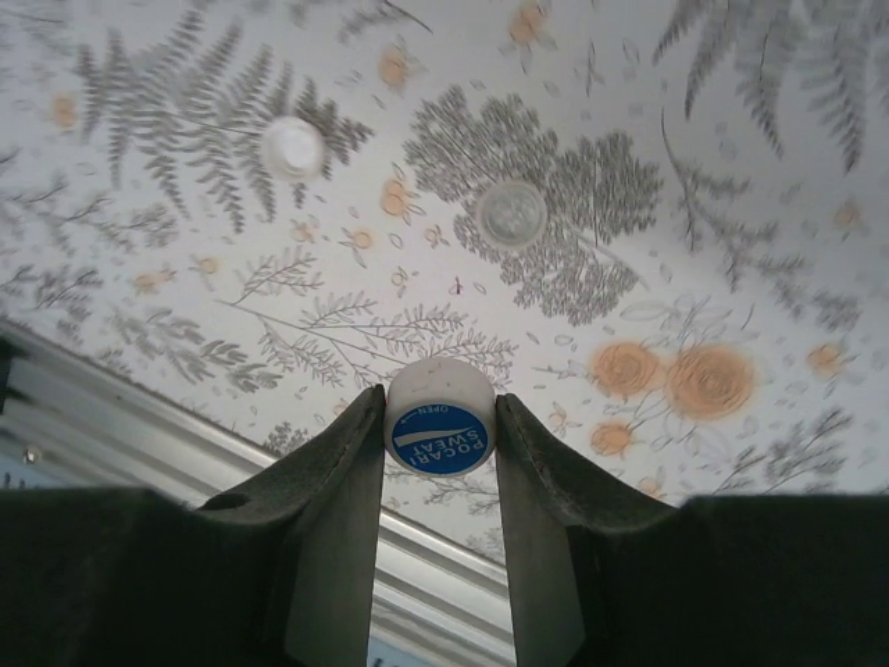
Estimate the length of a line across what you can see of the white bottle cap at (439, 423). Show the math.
True span ≈ 3.1 cm
Edge pixels: (439, 357), (439, 475)
Span in the image = 475 − 357 = 118 px
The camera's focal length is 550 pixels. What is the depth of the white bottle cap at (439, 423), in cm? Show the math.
Distance = focal length × true span ÷ span in the image = 550 × 3.1 ÷ 118 = 14.4 cm
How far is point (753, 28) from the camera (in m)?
0.225
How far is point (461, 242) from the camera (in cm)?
26.9
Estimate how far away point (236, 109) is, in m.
0.270
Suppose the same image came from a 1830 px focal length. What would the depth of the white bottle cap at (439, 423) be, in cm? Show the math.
Distance = focal length × true span ÷ span in the image = 1830 × 3.1 ÷ 118 = 48.1 cm
